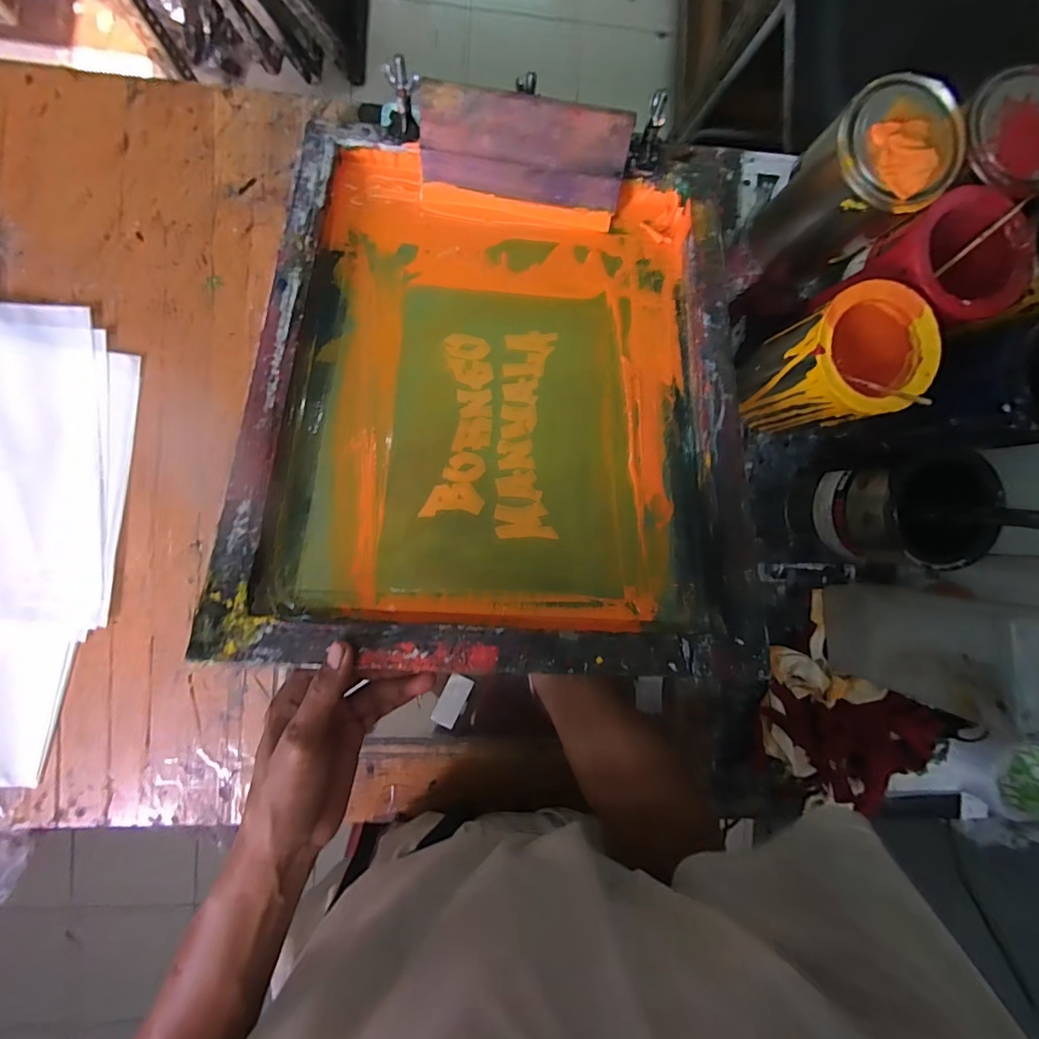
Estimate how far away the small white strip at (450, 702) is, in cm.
53.6
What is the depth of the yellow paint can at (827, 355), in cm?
47.9
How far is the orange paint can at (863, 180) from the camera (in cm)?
46.7
